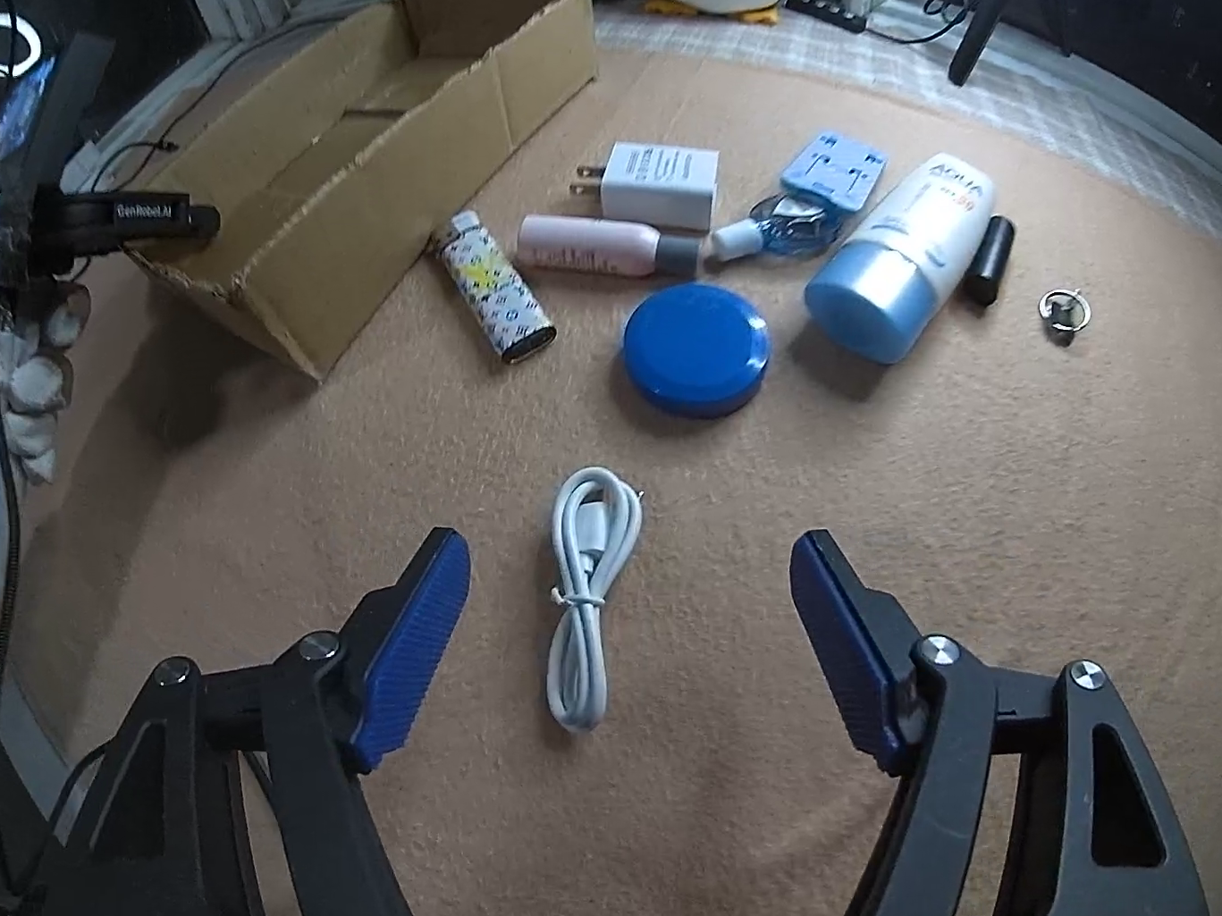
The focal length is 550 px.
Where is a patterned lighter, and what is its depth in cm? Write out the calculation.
Pixel: (500, 290)
Endpoints: (465, 304), (515, 271)
Size in pixels = sqrt((515 - 465)**2 + (304 - 271)**2) = 60 px
Actual size ~ 2.3 cm
Distance from the camera = focal length * actual size / size in pixels = 550 * 2.3 / 60 = 21.1 cm
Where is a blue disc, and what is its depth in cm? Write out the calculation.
Pixel: (695, 348)
Endpoints: (623, 333), (767, 367)
Size in pixels = sqrt((767 - 623)**2 + (367 - 333)**2) = 148 px
Actual size ~ 5.0 cm
Distance from the camera = focal length * actual size / size in pixels = 550 * 5.0 / 148 = 18.6 cm
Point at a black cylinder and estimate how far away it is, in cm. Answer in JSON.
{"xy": [989, 259], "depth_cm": 19.6}
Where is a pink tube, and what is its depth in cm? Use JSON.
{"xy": [598, 243], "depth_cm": 20.5}
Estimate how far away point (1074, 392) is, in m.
0.18
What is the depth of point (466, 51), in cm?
32.5
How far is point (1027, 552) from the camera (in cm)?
14.9
